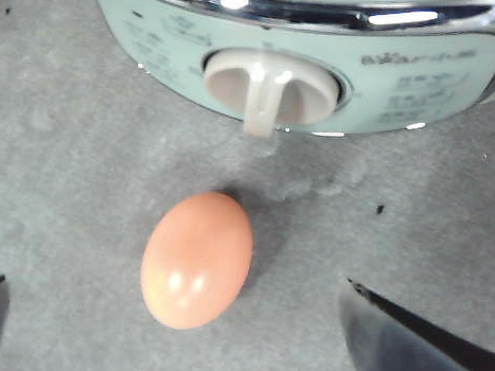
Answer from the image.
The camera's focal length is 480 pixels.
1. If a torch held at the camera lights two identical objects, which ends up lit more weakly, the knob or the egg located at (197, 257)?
the egg
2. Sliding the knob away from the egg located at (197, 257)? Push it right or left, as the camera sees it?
right
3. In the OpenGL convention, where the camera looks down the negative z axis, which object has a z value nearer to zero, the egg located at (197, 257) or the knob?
the knob
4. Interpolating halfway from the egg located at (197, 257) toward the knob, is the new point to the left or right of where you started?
right
